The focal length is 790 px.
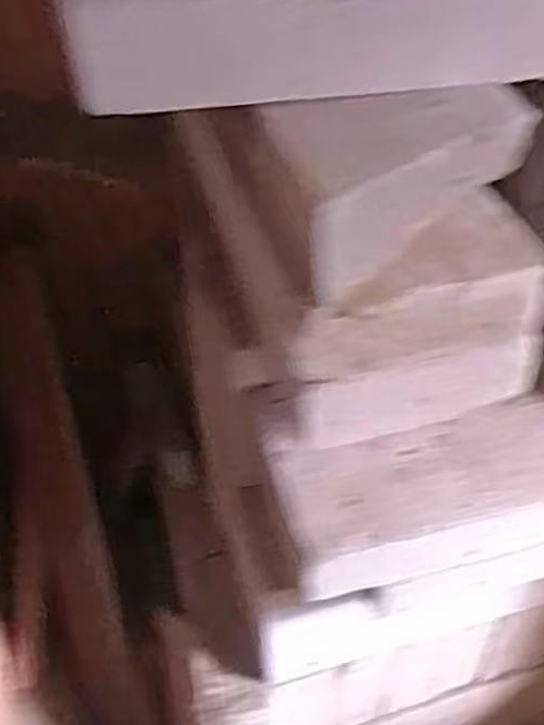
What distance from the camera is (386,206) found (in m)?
0.51

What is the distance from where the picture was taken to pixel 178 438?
3.601ft

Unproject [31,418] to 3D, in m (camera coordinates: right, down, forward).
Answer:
(-0.319, 0.082, 1.133)

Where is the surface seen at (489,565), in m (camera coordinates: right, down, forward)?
(0.207, 0.192, 0.708)

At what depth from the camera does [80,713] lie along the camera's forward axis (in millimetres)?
1058

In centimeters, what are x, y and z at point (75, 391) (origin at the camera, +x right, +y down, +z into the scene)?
(-25.9, 4.5, 113.0)

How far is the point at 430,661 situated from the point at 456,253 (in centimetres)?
60.4

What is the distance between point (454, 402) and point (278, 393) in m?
0.19

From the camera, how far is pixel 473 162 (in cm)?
56.1

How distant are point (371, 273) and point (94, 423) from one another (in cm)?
67.2

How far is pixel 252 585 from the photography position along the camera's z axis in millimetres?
776

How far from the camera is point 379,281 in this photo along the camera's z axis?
0.55 metres

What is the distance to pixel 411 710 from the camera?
1.04 meters

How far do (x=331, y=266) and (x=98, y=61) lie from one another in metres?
0.23

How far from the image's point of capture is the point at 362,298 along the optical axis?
533 mm

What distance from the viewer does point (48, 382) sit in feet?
3.72
